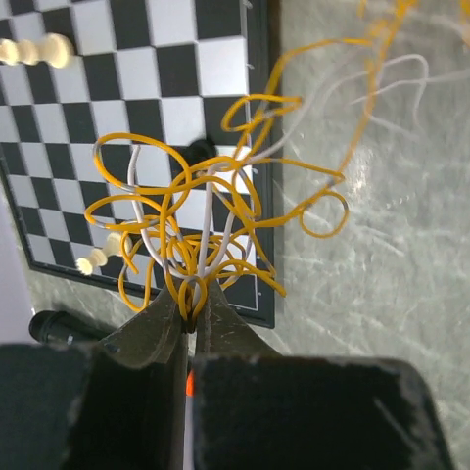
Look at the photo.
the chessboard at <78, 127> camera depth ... 0.341 m
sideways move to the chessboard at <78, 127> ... left 0.118 m
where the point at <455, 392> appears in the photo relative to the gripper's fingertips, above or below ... below
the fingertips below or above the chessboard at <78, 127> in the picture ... below
